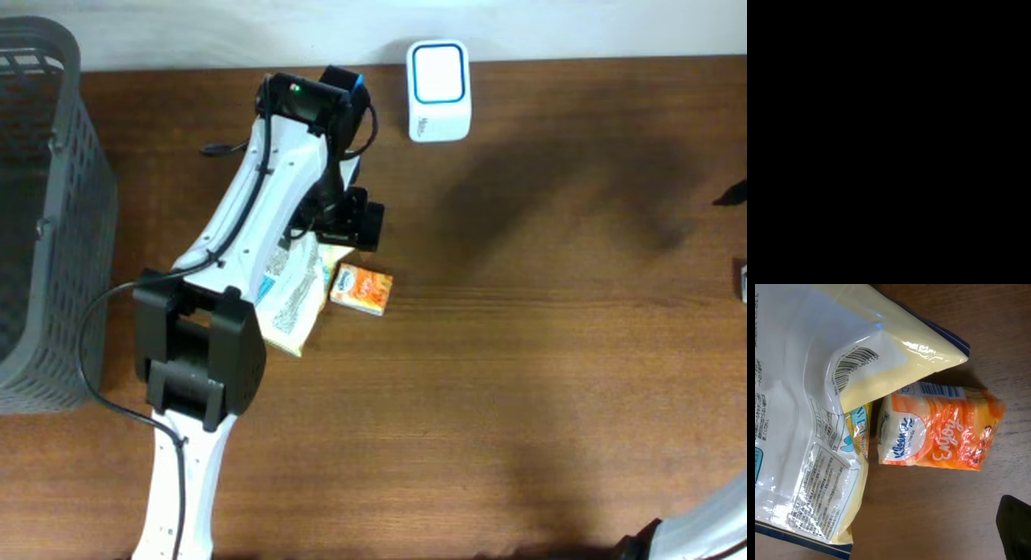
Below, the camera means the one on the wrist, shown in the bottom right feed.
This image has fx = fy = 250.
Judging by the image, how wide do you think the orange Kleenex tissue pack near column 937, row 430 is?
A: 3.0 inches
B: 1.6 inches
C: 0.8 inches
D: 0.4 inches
A
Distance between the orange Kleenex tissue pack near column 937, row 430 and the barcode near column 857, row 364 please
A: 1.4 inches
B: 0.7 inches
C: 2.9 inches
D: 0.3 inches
C
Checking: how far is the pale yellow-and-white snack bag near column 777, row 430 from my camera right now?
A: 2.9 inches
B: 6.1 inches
B
